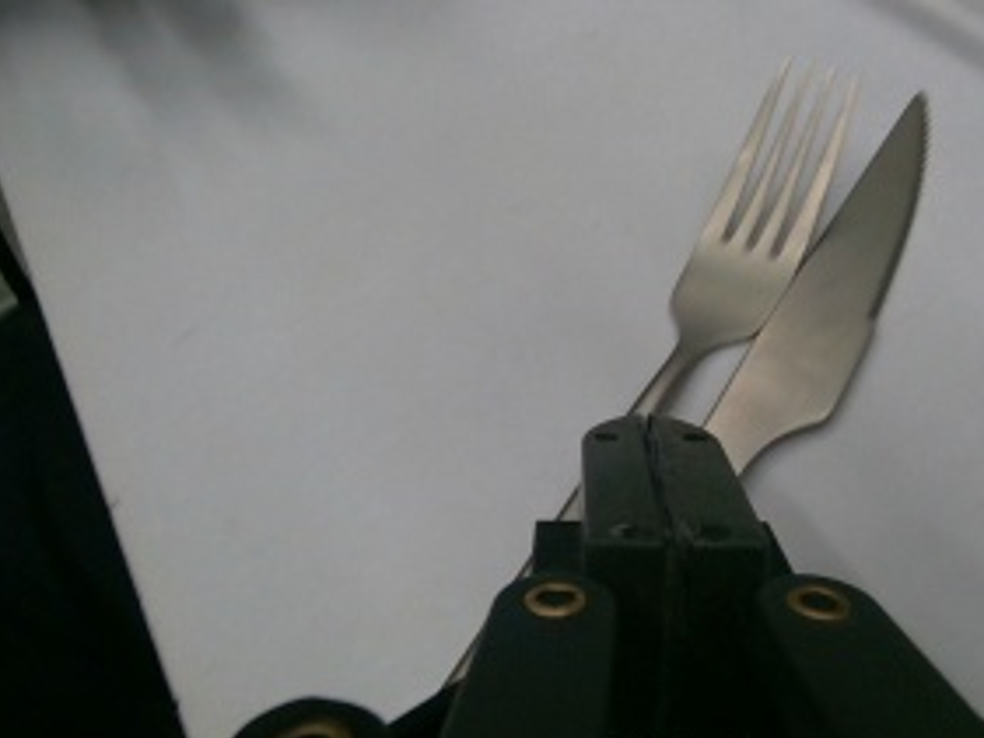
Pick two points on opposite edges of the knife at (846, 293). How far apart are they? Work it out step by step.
True size ~ 1.8 cm
Opposite edges: (805, 267), (876, 312)
Apparent size = sqrt((876 - 805)**2 + (312 - 267)**2) = 84 px
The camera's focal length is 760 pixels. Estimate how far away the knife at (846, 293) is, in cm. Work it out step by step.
Distance = focal length * true size / apparent size = 760 * 1.8 / 84 = 16.3 cm
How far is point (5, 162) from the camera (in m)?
0.24
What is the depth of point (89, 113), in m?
0.25
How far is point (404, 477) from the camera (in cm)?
16.1
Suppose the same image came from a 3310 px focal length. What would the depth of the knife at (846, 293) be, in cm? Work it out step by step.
Distance = focal length * true size / apparent size = 3310 * 1.8 / 84 = 70.9 cm
